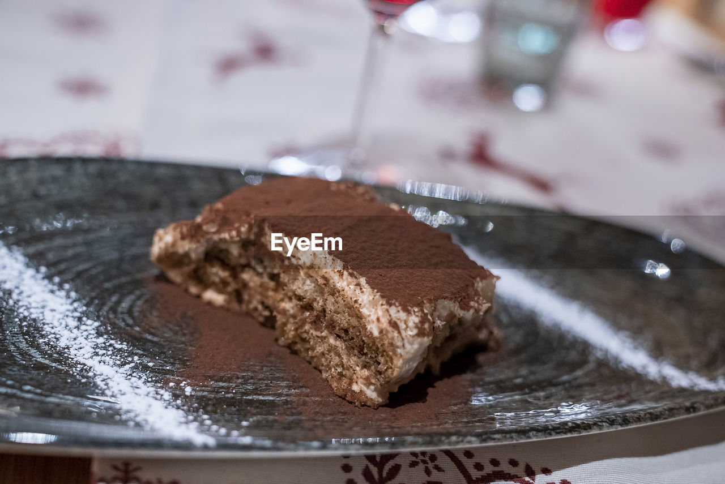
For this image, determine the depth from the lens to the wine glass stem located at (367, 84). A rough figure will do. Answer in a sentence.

The camera is separated from the wine glass stem located at (367, 84) by 640 mm.

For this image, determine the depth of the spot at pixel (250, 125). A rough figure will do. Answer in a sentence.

The camera is separated from the spot at pixel (250, 125) by 699 mm.

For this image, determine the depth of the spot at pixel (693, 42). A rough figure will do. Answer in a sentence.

The camera is separated from the spot at pixel (693, 42) by 882 mm.

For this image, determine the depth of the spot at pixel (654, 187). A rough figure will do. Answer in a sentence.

The camera is separated from the spot at pixel (654, 187) by 722 mm.

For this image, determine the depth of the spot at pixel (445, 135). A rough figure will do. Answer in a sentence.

The camera is separated from the spot at pixel (445, 135) by 740 mm.

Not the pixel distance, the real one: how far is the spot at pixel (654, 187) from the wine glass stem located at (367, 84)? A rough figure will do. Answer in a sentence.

In the real scene, the spot at pixel (654, 187) and the wine glass stem located at (367, 84) are separated by 230 mm, point to point.

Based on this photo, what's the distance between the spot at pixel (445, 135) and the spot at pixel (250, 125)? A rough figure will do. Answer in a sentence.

A string stretched from the spot at pixel (445, 135) to the spot at pixel (250, 125) would measure 145 mm.

